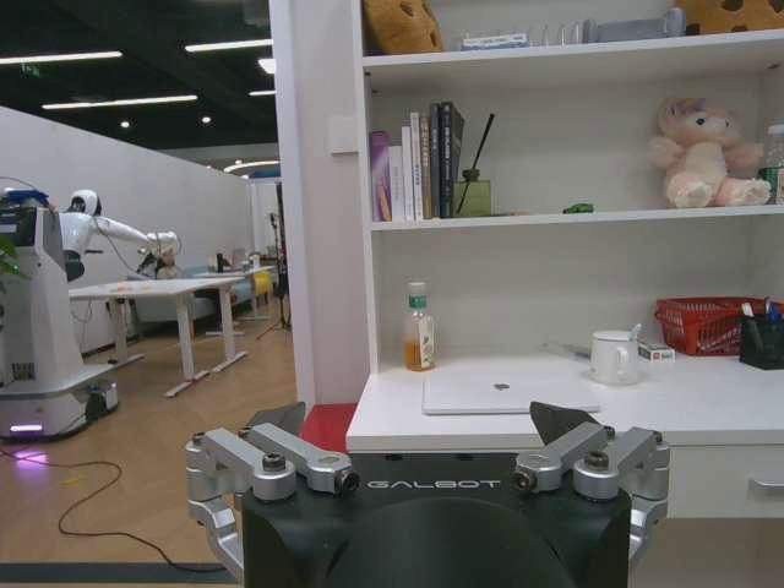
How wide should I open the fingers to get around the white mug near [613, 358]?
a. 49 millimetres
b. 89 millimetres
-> b
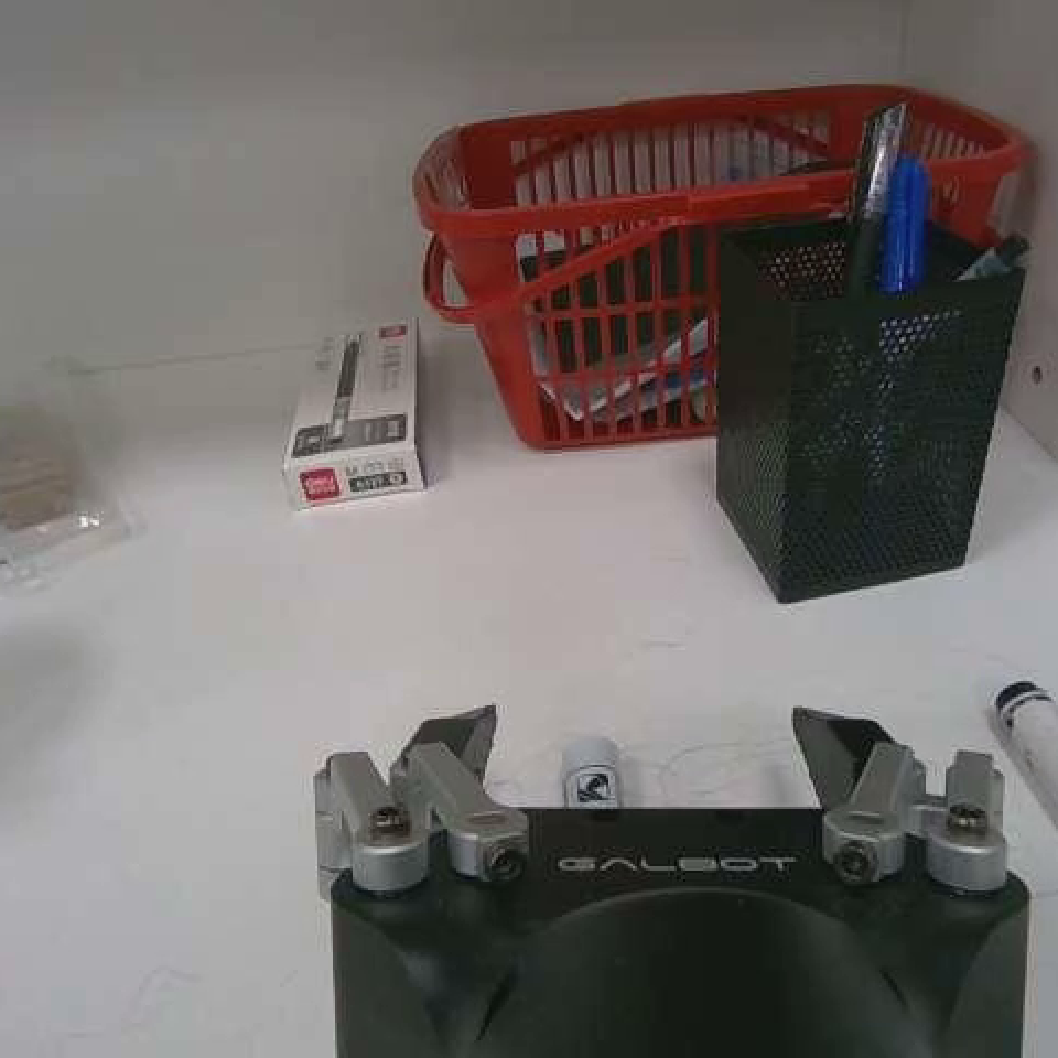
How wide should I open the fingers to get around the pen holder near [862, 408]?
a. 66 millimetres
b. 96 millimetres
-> b
